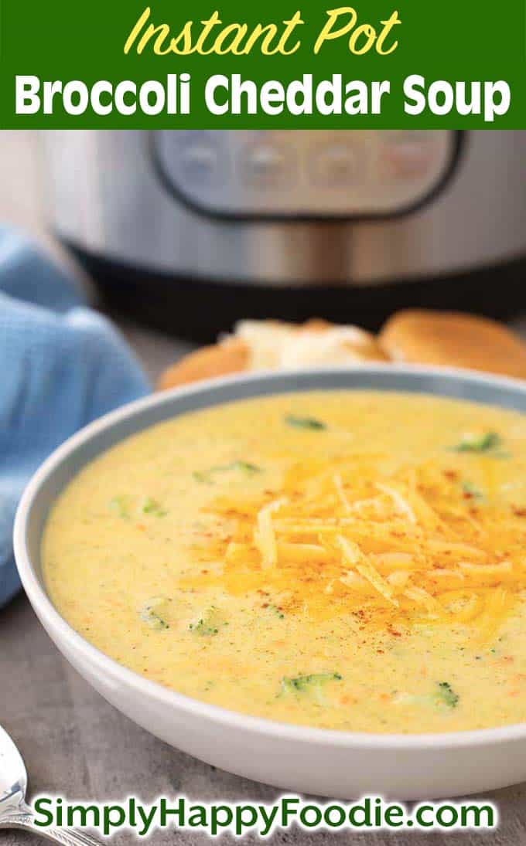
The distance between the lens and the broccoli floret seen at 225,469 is 50 cm.
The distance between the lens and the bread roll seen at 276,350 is 62 cm.
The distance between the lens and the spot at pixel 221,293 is 66 cm.
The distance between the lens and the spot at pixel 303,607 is 43 cm.
